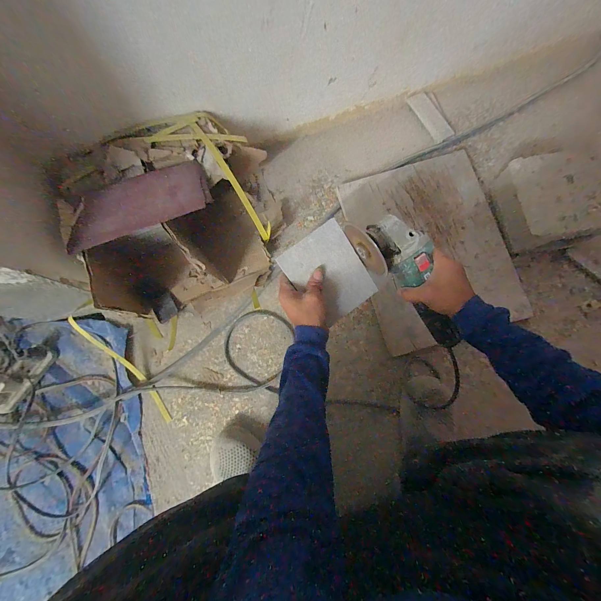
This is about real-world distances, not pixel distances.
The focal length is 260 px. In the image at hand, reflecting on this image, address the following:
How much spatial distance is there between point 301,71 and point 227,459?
0.797 m

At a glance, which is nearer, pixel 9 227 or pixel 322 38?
pixel 9 227

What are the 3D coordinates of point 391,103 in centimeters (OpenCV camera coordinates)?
(24.0, -52.1, 69.7)

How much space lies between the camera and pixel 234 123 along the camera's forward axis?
0.587 m

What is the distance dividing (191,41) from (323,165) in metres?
0.350

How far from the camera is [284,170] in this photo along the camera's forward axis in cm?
67.7

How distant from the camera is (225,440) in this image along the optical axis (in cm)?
52.5

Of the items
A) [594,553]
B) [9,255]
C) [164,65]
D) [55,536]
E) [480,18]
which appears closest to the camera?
[594,553]

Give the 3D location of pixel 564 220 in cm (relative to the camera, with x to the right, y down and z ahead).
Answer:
(54.4, -16.4, 54.2)

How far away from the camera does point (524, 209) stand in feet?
1.880

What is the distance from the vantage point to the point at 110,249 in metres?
0.507

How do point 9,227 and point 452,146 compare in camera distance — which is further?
point 452,146

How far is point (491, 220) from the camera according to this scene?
60.6cm

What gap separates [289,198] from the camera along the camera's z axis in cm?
66.5

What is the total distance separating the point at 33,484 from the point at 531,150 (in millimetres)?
1421

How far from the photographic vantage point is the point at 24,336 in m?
0.642

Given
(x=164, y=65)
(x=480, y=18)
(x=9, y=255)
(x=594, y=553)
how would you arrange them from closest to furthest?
(x=594, y=553)
(x=9, y=255)
(x=164, y=65)
(x=480, y=18)

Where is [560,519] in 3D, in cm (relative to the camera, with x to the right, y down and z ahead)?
(29.7, 25.1, 30.1)

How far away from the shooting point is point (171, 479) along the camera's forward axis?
1.781 feet

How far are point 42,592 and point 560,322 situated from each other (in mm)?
1271

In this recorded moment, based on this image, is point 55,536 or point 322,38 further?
point 55,536

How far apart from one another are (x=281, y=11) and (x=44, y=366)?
0.879 metres

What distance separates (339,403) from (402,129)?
71.1 centimetres
